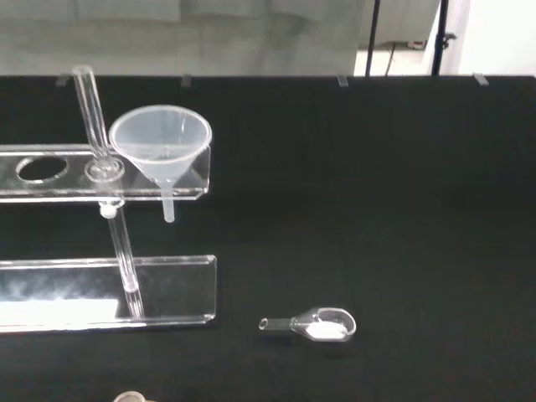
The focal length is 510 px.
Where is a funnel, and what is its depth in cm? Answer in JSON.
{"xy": [161, 137], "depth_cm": 49.0}
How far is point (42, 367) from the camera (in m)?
0.533
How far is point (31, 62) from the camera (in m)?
1.261
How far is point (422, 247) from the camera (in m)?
0.680
